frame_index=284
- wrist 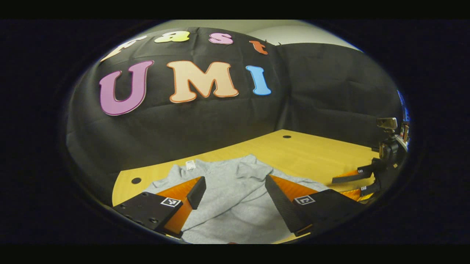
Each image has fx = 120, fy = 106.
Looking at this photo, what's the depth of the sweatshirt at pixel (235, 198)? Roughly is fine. around 30 cm
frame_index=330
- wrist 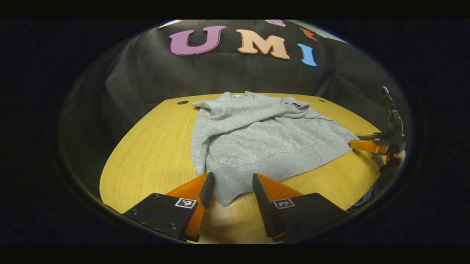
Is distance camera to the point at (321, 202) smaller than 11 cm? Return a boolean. true
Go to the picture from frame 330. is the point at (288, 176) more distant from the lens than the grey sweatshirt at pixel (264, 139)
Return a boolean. false
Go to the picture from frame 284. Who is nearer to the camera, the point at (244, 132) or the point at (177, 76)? the point at (177, 76)
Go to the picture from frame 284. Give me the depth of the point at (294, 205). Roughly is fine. around 6 cm
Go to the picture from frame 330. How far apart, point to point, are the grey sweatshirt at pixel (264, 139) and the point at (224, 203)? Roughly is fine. around 16 cm
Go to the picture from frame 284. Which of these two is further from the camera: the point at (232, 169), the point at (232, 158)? the point at (232, 158)
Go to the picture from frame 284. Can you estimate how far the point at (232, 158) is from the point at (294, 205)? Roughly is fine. around 55 cm
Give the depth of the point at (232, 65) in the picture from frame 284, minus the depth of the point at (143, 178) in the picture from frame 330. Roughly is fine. 51 cm
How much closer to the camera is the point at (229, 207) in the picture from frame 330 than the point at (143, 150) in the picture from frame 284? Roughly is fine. 41 cm
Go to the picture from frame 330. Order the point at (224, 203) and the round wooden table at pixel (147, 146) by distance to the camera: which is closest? the point at (224, 203)
